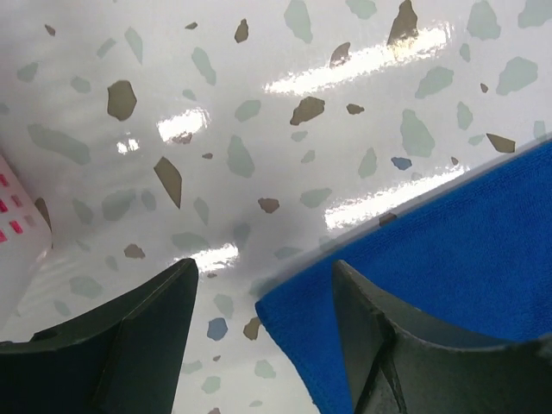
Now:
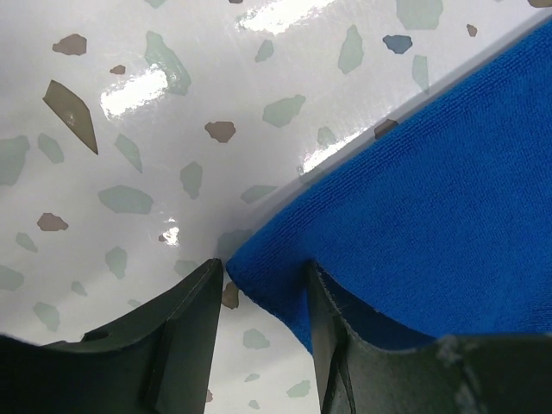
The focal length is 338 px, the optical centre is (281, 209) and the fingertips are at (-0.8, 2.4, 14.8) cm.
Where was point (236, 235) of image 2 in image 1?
[267, 282]
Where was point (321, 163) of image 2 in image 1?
[337, 237]
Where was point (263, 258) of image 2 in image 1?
[284, 302]
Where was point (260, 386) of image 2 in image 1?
[261, 411]
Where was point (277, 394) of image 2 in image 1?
out of view
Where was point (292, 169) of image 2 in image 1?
[316, 239]
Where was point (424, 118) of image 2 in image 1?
[414, 218]
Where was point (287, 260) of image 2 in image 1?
[304, 309]
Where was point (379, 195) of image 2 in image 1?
[377, 268]
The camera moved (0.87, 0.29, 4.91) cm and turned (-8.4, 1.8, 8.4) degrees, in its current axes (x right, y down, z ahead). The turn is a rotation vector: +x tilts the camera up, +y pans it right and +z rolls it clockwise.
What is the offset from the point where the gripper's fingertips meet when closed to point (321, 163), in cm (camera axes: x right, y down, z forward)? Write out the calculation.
In image 1: (337, 237)
Lens distortion: small
Without the rotation = (337, 237) rotated by (8.4, -1.8, -8.4) degrees = (326, 180)
Disparity in y = 180 − 163 = 17 px
Pixels from centre = 180 − 209 = -29 px
Depth = (focal length × move down − pixels from centre × move ahead) ÷ disparity = (338 × 0.29 − (-29) × 4.91) ÷ 17 = (98.02 − (-142.39)) ÷ 17 = 240.41 ÷ 17 = 14.1 cm
Right of the camera = (x − centre x) × depth ÷ focal length = (321 − 281) × 14.1 ÷ 338 = 1.7 cm
Down from the camera = (y − centre y) × depth ÷ focal length = (163 − 209) × 14.1 ÷ 338 = -1.9 cm
From the fingertips = (right, down, depth) − fingertips = (1.7, -1.9, 14.1) − (-0.8, 2.4, 14.8) = (2.5, -4.3, -0.7) cm
Would closing now pinch that exact spot? no
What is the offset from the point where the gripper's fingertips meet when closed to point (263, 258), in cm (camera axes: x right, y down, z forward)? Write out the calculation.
In image 1: (284, 302)
Lens distortion: small
Without the rotation = (284, 302) rotated by (8.4, -1.8, -8.4) degrees = (283, 250)
Disparity in x = 283 − 263 = 20 px
Pixels from centre = 283 − 281 = 2 px
Depth = (focal length × move right − pixels from centre × move ahead) ÷ disparity = (338 × 0.87 − 2 × 4.91) ÷ 20 = (294.06 − 9.82) ÷ 20 = 284.24 ÷ 20 = 14.2 cm
Right of the camera = (x − centre x) × depth ÷ focal length = (263 − 281) × 14.2 ÷ 338 = -0.8 cm
Down from the camera = (y − centre y) × depth ÷ focal length = (258 − 209) × 14.2 ÷ 338 = 2.1 cm
From the fingertips = (right, down, depth) − fingertips = (-0.8, 2.1, 14.2) − (-0.8, 2.4, 14.8) = (0.0, -0.3, -0.6) cm
Would closing now pinch that exact spot? yes
